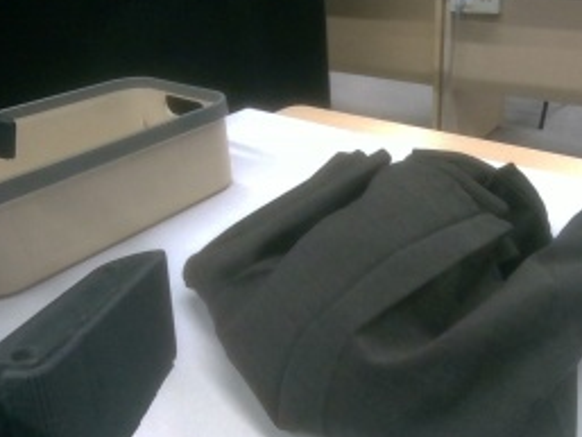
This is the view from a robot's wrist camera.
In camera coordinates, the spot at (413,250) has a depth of 0.255 metres.
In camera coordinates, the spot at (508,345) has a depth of 0.215 metres.
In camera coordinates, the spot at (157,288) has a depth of 0.088 metres.
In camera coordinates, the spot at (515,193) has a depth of 0.321 metres.
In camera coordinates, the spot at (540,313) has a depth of 0.224 metres.
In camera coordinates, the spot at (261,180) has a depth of 0.532 metres.
